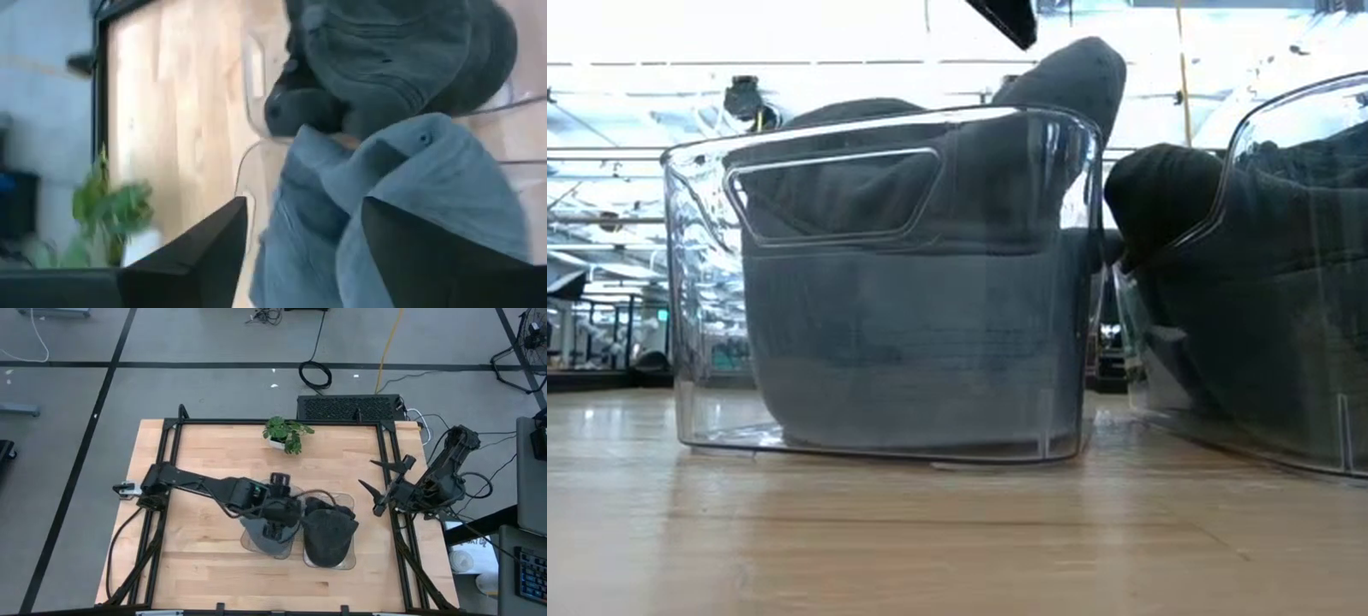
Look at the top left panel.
Prompt: How much does the wrist need to advance for the fingertips to be even with the little plant at pixel 107,215?
1. 20.6cm
2. 10.8cm
Response: 1

Prompt: by how far is the little plant at pixel 107,215 above or below the gripper axis in the wrist cam image
1. up: 13.4cm
2. down: 13.4cm
Response: 2

